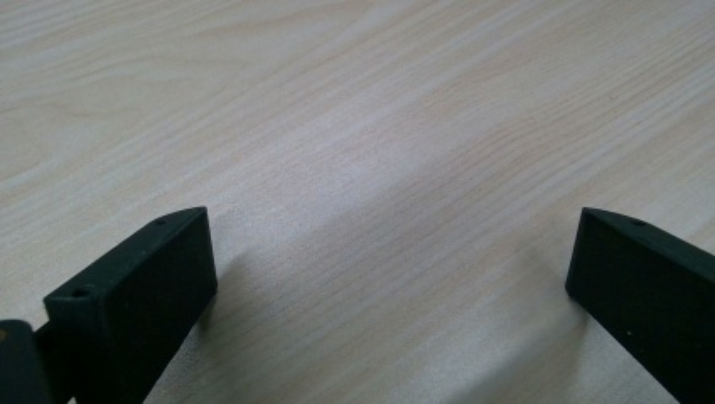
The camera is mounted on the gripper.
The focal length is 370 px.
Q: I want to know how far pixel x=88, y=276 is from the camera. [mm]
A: around 62 mm
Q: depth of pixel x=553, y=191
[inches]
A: around 5.6 in
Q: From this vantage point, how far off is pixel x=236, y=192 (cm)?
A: around 14.1 cm
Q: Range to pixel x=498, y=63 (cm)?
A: around 16.8 cm
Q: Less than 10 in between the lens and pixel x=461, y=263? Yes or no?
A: yes
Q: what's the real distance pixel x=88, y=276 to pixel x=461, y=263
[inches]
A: around 4.3 in
